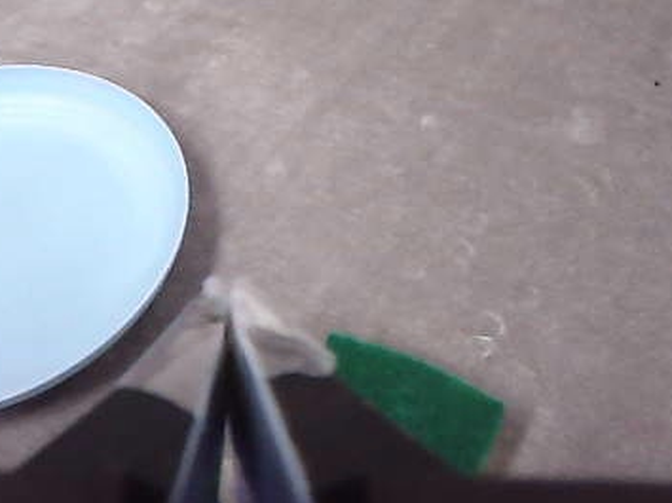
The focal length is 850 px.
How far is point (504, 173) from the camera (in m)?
0.415
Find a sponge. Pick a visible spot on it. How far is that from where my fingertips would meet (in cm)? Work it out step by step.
Where the fingertips would meet: pixel (228, 308), depth ≈ 13.4 cm
Sponge: pixel (439, 410), depth ≈ 30.1 cm
Forward = object depth - fingertip depth = 30.1 - 13.4 = 16.7 cm
Right of the fingertips ≈ 7.4 cm
Down from the fingertips ≈ 6.8 cm
Distance = √(forward² + right² + down²) = √(16.7² + 7.4² + 6.8²) = 19.5 cm
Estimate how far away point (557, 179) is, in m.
0.410
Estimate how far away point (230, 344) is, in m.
0.113
